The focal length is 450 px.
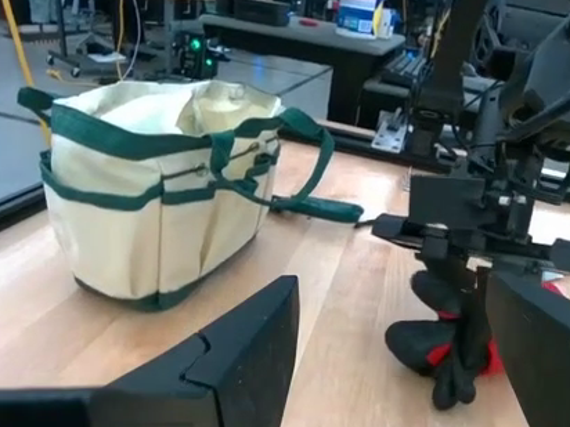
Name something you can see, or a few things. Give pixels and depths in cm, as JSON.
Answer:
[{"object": "bag", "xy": [151, 177], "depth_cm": 30.5}]

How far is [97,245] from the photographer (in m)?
0.322

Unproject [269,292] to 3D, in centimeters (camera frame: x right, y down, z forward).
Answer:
(-0.3, 1.7, 9.6)

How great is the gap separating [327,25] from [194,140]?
1080 millimetres

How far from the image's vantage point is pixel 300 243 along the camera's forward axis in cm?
47.4

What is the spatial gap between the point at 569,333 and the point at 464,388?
0.245 m

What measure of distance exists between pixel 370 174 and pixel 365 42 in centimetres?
54.3

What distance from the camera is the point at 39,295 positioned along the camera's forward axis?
1.209ft

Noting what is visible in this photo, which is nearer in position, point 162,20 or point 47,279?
point 47,279

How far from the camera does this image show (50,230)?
0.450 metres

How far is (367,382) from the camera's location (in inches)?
12.22

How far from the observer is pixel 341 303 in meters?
0.390

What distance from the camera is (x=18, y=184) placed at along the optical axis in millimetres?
2388

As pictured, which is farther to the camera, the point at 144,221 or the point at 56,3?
the point at 56,3

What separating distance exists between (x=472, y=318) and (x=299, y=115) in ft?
0.717

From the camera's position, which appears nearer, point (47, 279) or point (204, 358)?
point (204, 358)

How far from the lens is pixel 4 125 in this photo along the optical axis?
3.066 metres

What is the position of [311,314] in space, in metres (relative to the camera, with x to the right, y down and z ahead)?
(0.024, 0.084, 0.373)
